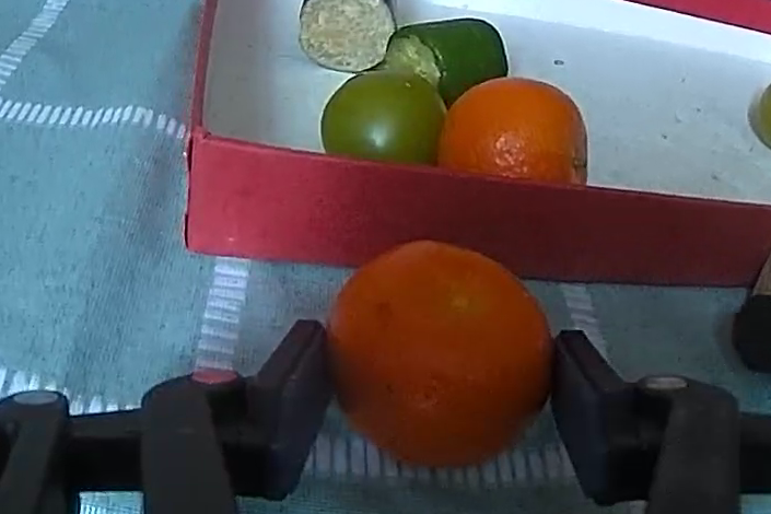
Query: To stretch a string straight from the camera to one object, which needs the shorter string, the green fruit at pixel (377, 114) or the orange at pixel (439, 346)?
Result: the orange
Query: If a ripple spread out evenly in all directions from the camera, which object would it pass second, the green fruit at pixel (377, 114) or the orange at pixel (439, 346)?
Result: the green fruit
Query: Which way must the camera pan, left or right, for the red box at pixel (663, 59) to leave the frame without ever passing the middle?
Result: left
